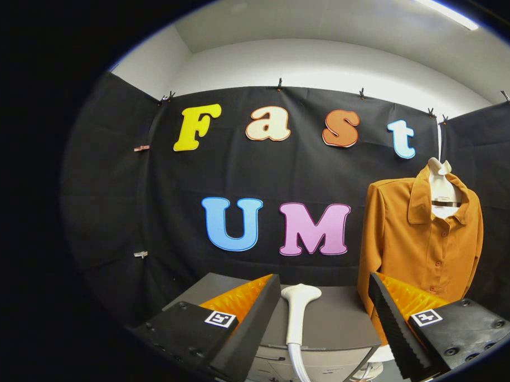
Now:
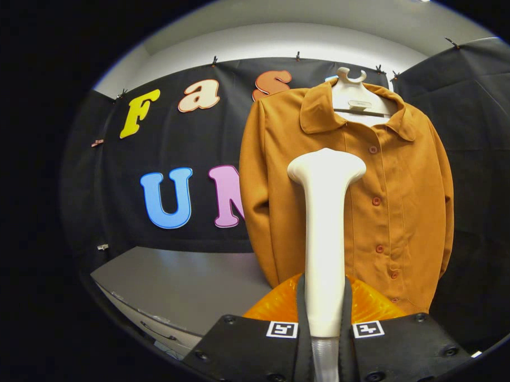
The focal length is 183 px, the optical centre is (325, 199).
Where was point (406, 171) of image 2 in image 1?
[457, 245]
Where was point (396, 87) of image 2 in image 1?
[444, 133]
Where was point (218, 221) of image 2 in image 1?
[283, 250]
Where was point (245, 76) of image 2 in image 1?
[314, 110]
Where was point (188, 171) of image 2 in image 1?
[258, 203]
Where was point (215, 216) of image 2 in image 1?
[281, 246]
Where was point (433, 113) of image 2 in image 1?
[475, 168]
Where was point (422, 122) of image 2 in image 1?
[475, 206]
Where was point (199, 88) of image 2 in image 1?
[268, 115]
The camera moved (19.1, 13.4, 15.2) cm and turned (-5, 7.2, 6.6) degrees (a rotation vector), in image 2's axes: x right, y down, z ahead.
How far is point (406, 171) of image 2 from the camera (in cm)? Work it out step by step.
Same point in image 1: (457, 245)
Lens distortion: too large to triangulate
Depth by eye ≈ 32.3 cm
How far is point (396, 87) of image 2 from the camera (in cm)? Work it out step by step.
Same point in image 1: (444, 133)
Lens distortion: too large to triangulate
Depth by eye ≈ 100.1 cm
